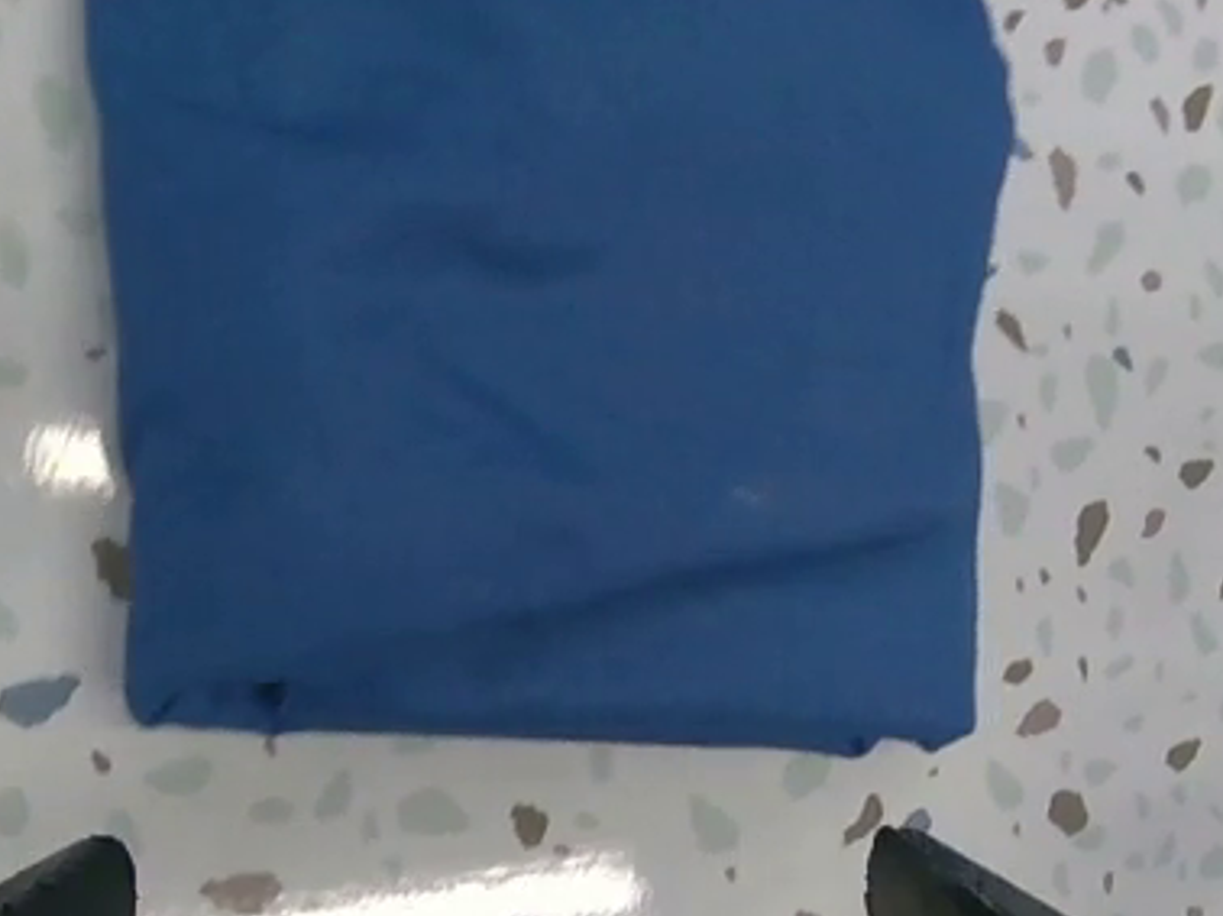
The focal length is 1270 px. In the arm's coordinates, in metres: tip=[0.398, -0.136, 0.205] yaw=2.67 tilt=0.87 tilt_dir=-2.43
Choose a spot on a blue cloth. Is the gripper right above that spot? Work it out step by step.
Blue cloth: pixel (554, 186)
Spot straight below the gripper: (242, 708)
Offset right in the picture ≈ 0.067 m
Offset up in the picture ≈ 0.122 m
Picture right, in the arm's axes = (cos(yaw), sin(yaw)) = (cos(2.67), sin(2.67)) = (-0.891, 0.454)
Picture up, in the arm's axes = (-sin(yaw), cos(yaw)) = (-0.454, -0.891)
Move = offset right × picture right + offset up × picture up = 0.067 × (-0.891, 0.454) + 0.122 × (-0.454, -0.891) = (-0.115, -0.078) m
New position = tip + move = (0.398, -0.136) + (-0.115, -0.078) = (0.283, -0.214) m
Length of the move = √((-0.115)² + (-0.078)²) = 0.139 m
Lined up (within 0.02 m)? 0.139 ≥ 0.02, so no
